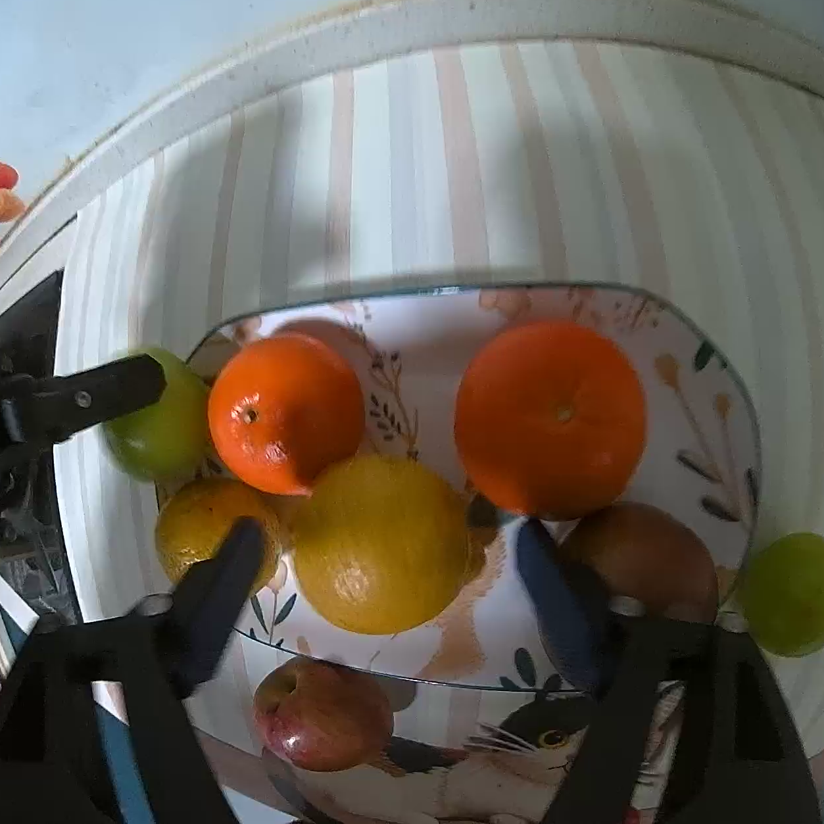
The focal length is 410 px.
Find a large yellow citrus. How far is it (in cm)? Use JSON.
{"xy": [383, 545], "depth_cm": 11.0}
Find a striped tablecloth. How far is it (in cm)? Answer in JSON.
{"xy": [522, 166], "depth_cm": 15.7}
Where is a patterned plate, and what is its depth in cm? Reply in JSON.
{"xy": [713, 390], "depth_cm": 11.4}
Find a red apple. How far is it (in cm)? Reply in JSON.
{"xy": [321, 712], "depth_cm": 13.8}
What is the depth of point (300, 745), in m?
0.13
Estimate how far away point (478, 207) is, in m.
0.17
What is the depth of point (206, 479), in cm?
16.6
